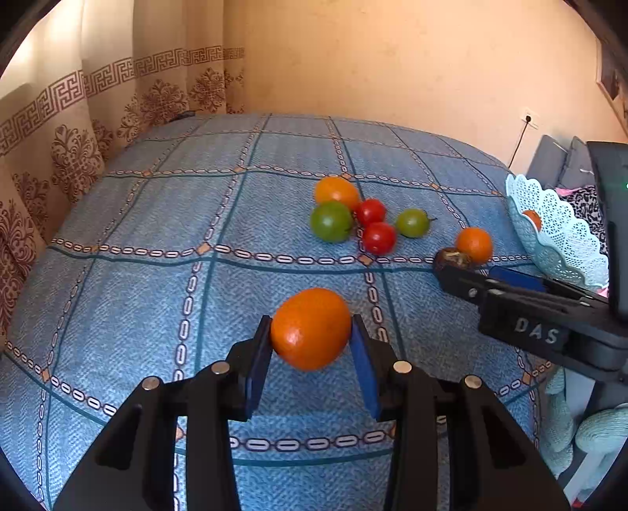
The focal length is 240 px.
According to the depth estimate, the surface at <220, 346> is 12.9 centimetres from the camera.
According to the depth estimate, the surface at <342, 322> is 10.6 centimetres from the camera.
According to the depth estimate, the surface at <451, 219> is 24.1 centimetres from the camera.
